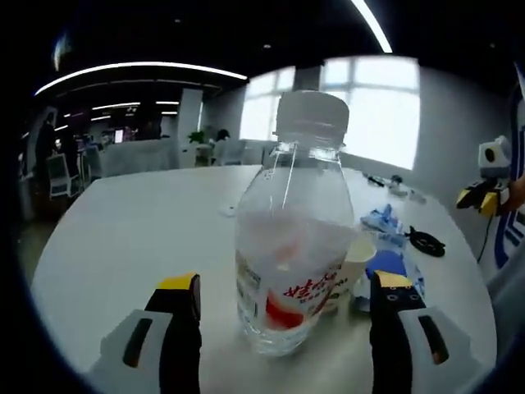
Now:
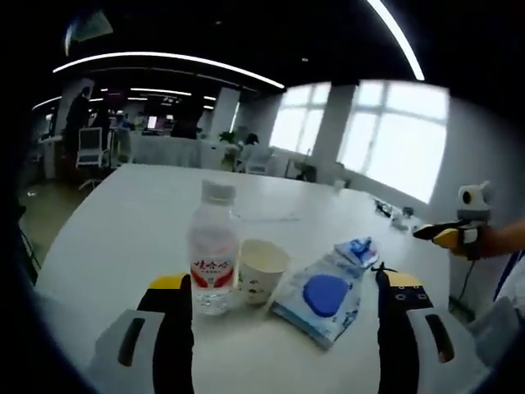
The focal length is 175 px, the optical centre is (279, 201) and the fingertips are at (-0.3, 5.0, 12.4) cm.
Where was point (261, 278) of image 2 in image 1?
[351, 273]
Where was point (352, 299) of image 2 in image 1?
[411, 267]
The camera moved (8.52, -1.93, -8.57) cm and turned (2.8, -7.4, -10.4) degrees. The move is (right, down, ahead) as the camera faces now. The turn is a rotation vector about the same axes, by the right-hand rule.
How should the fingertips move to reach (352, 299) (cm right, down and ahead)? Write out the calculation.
In image 1: (411, 267)
Lens distortion: too large to triangulate
Estimated depth ≈ 26.5 cm
Right of the camera ≈ 13.4 cm
Down from the camera ≈ 18.0 cm
From the fingertips = (right, down, depth) - fingertips = (13.4, 18.0, 26.5) - (-0.3, 5.0, 12.4) = (13.7, 13.0, 14.1) cm
Between the fingers? no
